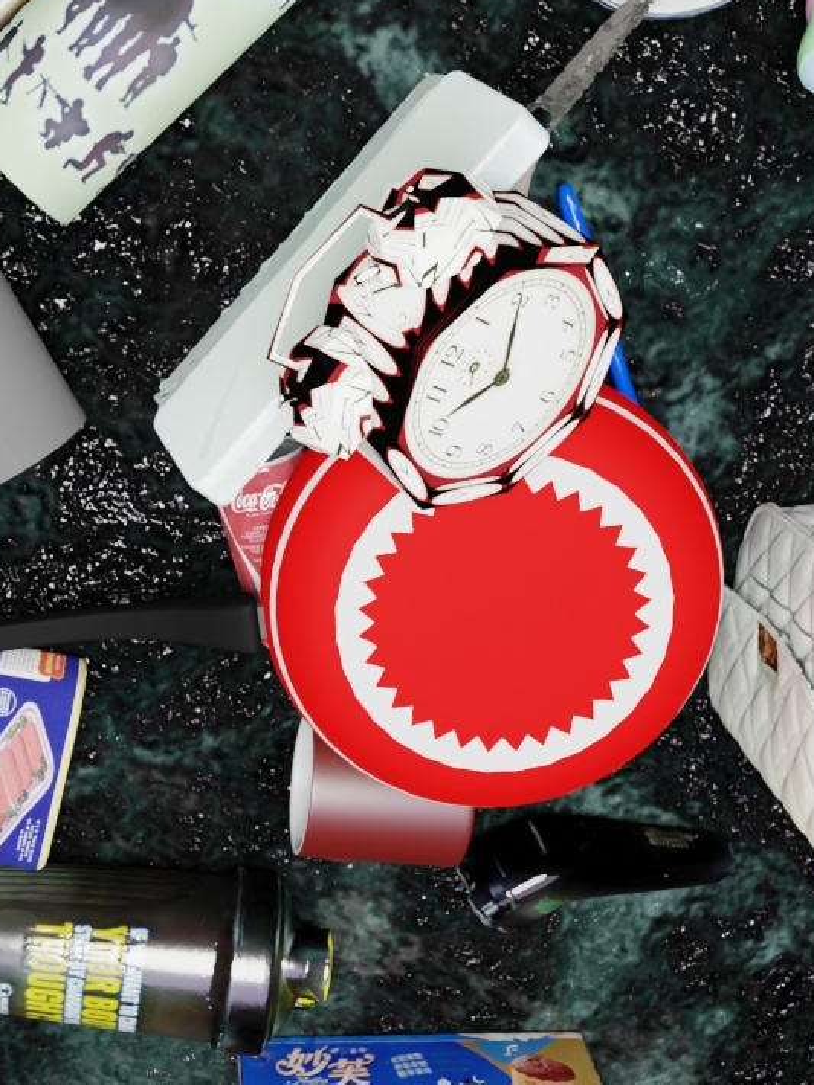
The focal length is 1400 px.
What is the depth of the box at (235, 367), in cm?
59.8
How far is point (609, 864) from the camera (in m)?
0.735
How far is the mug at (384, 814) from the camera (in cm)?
72.8
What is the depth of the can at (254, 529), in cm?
68.0
